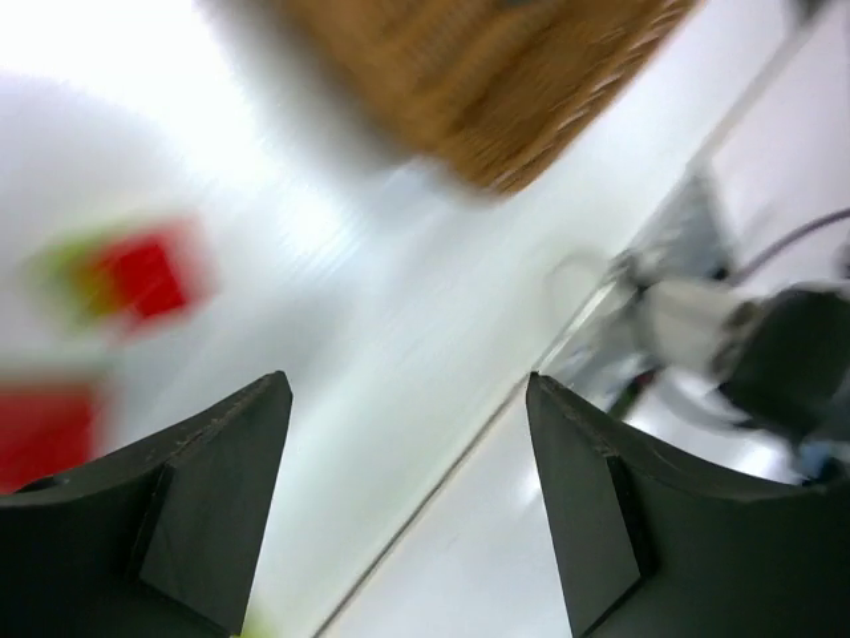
Input: Work out how far the brown wicker tray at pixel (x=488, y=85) is from the camera's viewpoint.
a. 61 inches b. 18 inches c. 10 inches d. 34 inches
Output: c. 10 inches
Input: Left or right: which way must the jaws travel to line up with the brown wicker tray?
a. left b. right
Output: b. right
